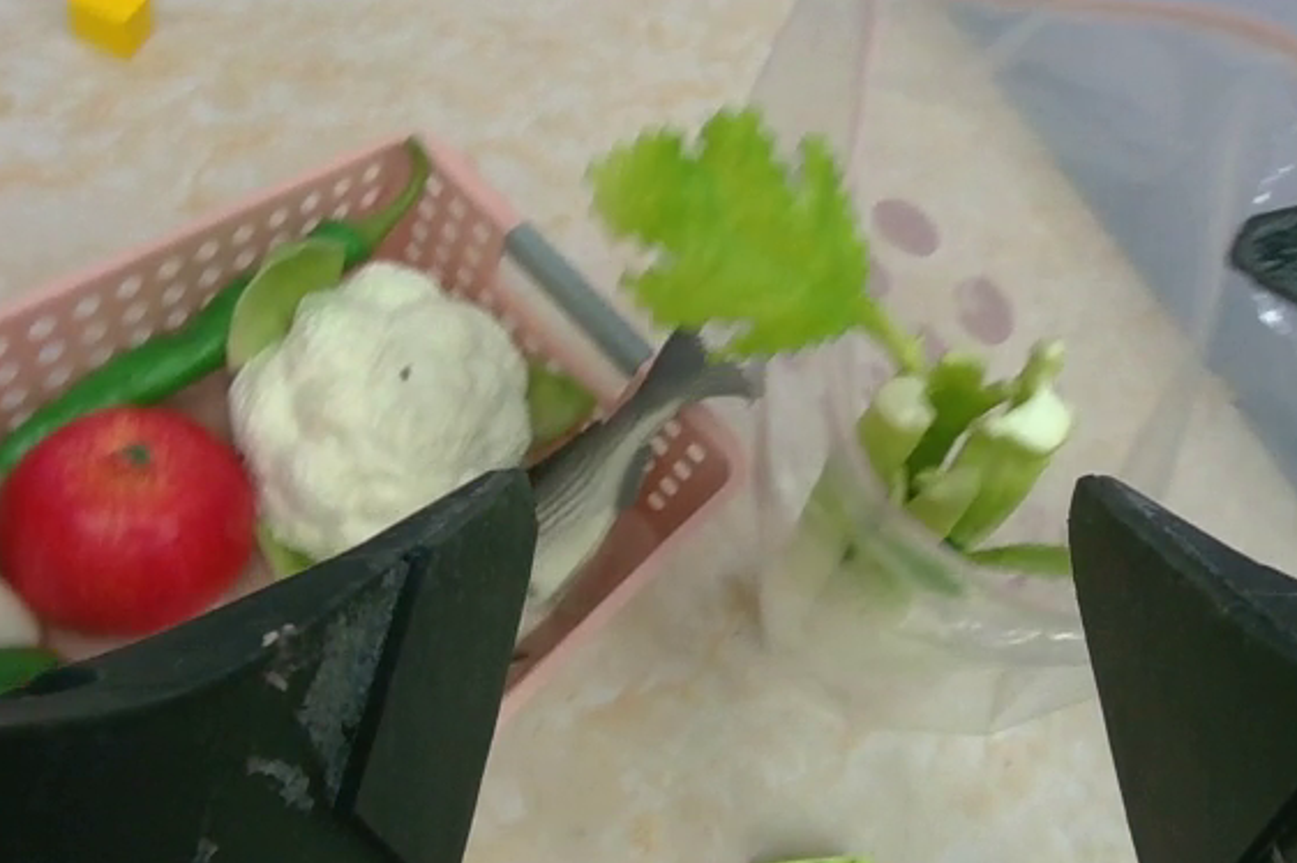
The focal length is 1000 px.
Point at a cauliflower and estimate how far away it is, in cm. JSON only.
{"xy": [379, 404], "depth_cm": 35.2}
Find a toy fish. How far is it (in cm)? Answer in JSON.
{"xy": [591, 474], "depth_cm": 38.2}
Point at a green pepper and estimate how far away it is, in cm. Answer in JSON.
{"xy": [162, 365], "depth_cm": 36.7}
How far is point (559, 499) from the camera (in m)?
0.381
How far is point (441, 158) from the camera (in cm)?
42.0
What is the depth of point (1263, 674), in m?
0.086
